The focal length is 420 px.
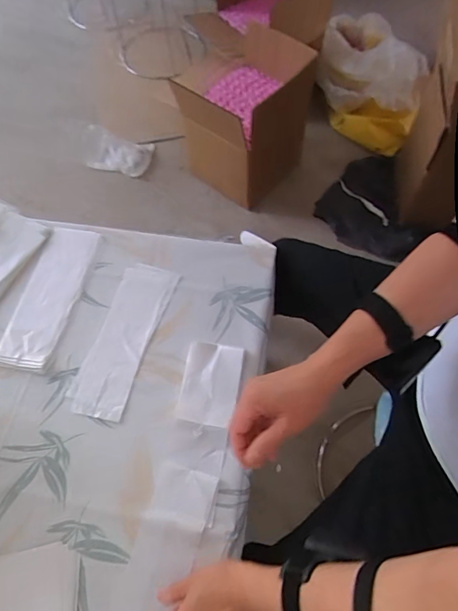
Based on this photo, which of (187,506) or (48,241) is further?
(48,241)

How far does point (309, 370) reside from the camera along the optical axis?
407mm

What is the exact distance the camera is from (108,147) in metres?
1.376

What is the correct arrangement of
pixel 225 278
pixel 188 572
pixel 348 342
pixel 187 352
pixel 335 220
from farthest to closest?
pixel 335 220 > pixel 225 278 > pixel 187 352 > pixel 188 572 > pixel 348 342

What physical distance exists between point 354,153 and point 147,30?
0.940 m

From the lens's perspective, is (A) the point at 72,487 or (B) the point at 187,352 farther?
(B) the point at 187,352

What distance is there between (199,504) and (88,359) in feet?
0.865

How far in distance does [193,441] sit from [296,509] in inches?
18.38

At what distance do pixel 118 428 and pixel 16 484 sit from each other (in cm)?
14.5

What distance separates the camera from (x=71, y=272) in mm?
694

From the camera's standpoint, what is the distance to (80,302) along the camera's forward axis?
669mm

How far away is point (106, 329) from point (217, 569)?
0.367 m

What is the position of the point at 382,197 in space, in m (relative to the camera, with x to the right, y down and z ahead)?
(0.464, -0.328, 1.259)

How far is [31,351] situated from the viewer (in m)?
0.627

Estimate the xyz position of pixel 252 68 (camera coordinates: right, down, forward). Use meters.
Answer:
(0.069, -0.705, 1.235)

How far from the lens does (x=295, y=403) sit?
399 mm

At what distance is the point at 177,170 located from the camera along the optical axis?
1346 millimetres

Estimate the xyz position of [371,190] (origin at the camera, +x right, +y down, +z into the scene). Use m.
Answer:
(0.435, -0.350, 1.269)

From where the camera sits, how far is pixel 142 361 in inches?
24.67

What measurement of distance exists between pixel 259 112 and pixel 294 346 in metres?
0.592

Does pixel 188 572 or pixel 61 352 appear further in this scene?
pixel 61 352

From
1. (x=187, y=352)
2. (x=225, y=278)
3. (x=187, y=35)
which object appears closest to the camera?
(x=187, y=352)

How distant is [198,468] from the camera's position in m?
0.554
